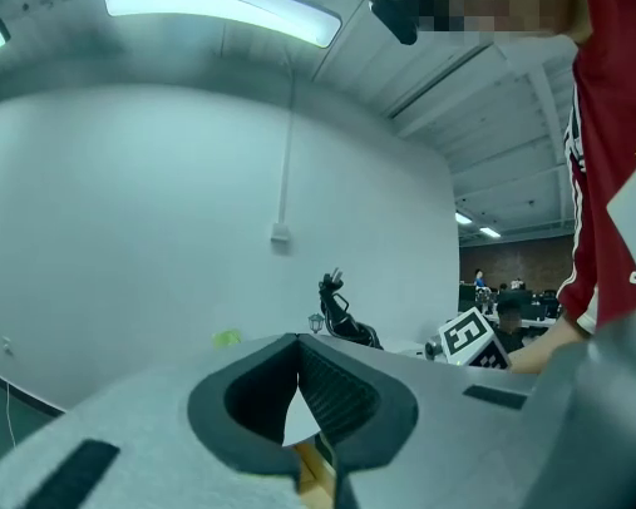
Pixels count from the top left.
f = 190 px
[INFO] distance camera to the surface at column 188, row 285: 0.76 m
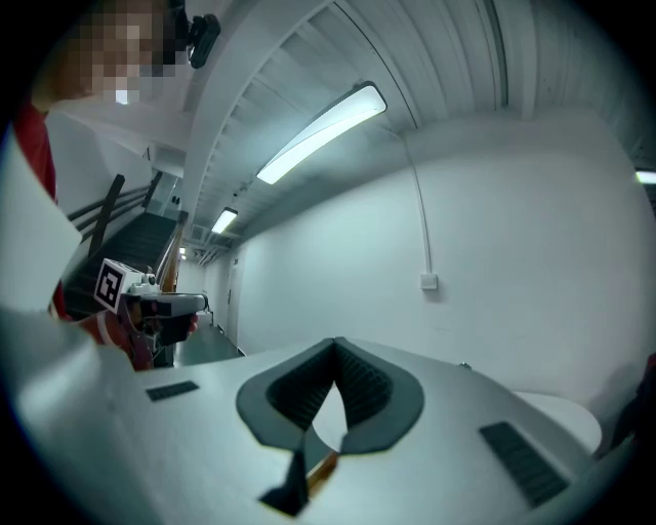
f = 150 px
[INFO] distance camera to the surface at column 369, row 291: 1.03 m
